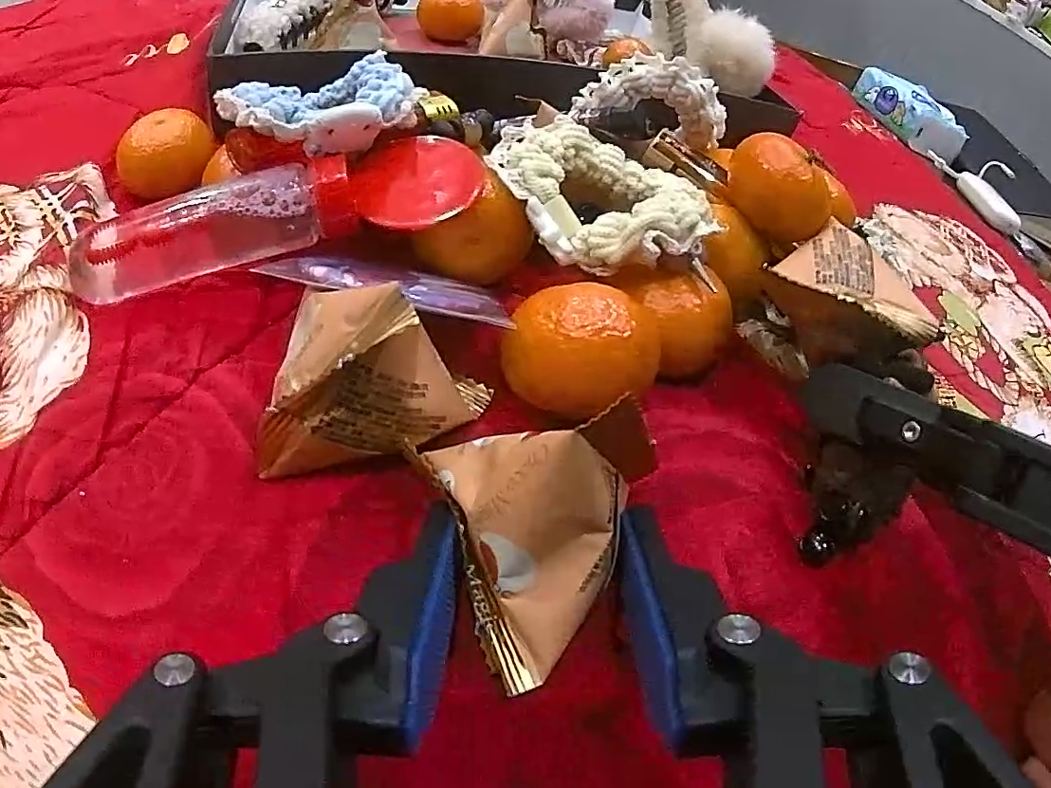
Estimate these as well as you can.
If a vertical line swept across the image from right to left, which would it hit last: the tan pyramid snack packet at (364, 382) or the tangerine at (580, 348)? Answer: the tan pyramid snack packet
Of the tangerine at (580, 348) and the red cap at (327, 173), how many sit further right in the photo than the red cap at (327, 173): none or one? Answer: one
